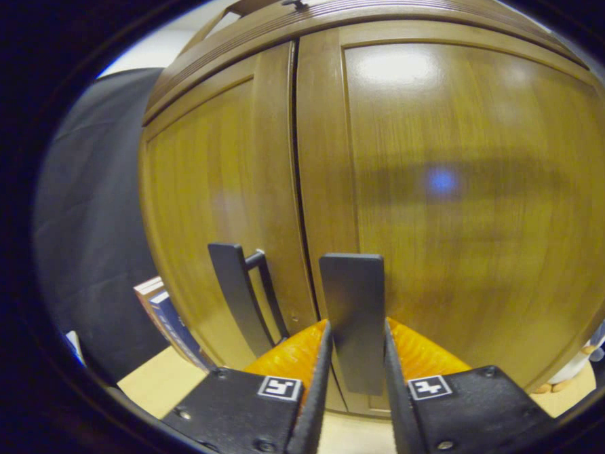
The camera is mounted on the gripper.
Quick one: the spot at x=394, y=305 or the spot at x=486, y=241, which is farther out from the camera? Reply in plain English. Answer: Of the spot at x=486, y=241 and the spot at x=394, y=305, the one farther from the camera is the spot at x=394, y=305.
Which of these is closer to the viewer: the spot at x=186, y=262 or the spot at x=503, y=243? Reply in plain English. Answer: When the spot at x=186, y=262 and the spot at x=503, y=243 are compared by distance to the camera, the closer is the spot at x=503, y=243.
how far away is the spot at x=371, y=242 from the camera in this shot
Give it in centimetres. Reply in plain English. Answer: The distance from the camera to the spot at x=371, y=242 is 11.6 centimeters.
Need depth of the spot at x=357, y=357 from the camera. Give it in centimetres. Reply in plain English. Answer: The camera's distance to the spot at x=357, y=357 comes out to 11.4 centimeters.
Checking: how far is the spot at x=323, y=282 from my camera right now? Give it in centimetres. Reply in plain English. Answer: The distance between the lens and the spot at x=323, y=282 is 11.0 centimeters.
